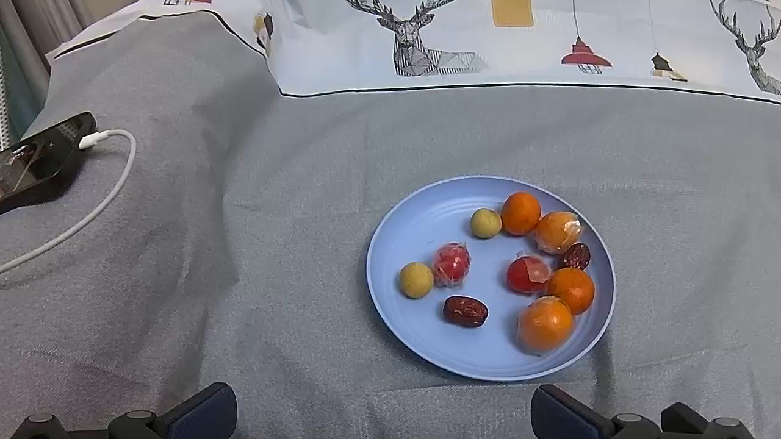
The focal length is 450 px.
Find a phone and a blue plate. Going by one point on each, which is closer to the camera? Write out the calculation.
Phone: pixel (32, 172), depth ≈ 22.6 cm
Blue plate: pixel (432, 216), depth ≈ 39.0 cm
Comparison: 22.6 < 39.0
Answer: phone
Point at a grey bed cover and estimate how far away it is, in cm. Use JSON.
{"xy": [734, 213], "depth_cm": 37.9}
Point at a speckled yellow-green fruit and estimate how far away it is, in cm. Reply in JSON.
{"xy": [415, 276], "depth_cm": 34.2}
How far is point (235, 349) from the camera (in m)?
0.332
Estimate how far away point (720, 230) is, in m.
0.368
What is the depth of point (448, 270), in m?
0.339
